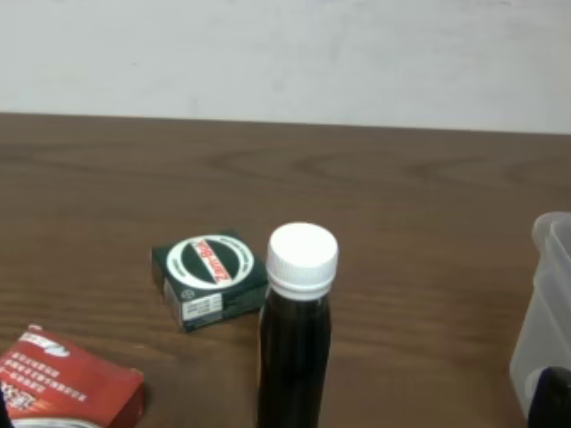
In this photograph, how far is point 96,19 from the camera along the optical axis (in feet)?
1.808

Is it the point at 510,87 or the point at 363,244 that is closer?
the point at 363,244

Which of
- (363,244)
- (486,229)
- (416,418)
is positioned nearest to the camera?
(416,418)

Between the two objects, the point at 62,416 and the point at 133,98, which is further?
the point at 133,98

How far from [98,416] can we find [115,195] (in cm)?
25.5

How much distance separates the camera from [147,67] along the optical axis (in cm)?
58.0

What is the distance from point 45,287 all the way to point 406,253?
262 mm

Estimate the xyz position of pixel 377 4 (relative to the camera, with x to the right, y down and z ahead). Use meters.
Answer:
(0.091, -0.210, 0.555)

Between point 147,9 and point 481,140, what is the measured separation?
1.256 ft

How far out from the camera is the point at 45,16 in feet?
1.794

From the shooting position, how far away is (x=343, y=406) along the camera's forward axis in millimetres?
304

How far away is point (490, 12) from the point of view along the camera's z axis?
0.564m

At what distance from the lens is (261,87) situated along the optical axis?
598 mm

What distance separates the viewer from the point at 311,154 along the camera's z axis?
1.845 ft

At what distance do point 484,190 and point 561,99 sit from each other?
0.183 metres

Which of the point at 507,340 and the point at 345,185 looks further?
the point at 345,185

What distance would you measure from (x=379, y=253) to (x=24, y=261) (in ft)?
0.852

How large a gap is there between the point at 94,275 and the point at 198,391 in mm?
125

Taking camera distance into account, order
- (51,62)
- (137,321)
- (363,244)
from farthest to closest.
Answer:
(51,62) → (363,244) → (137,321)

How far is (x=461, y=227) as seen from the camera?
18.32 inches

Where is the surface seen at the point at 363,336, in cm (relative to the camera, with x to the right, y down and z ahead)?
(4.8, 7.6, 34.9)

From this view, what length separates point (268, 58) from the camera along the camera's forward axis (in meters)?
0.581

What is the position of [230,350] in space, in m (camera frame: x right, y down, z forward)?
(-0.033, 0.081, 0.331)
